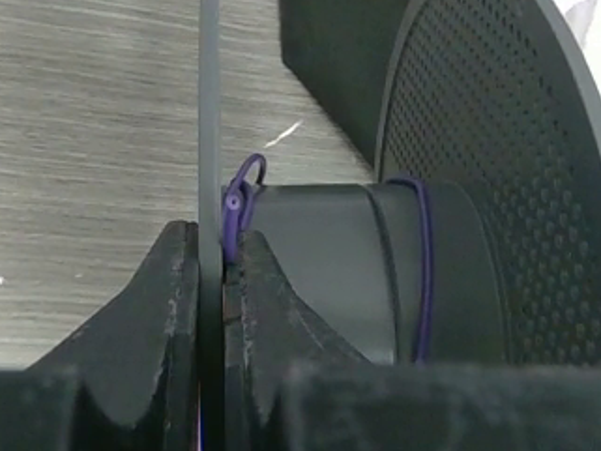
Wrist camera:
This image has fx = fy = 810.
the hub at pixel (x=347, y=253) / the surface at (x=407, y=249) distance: 1.3 cm
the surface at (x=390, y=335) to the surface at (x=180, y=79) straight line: 26.2 cm
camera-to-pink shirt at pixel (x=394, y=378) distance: no pink shirt visible
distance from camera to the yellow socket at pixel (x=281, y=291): yellow socket not visible
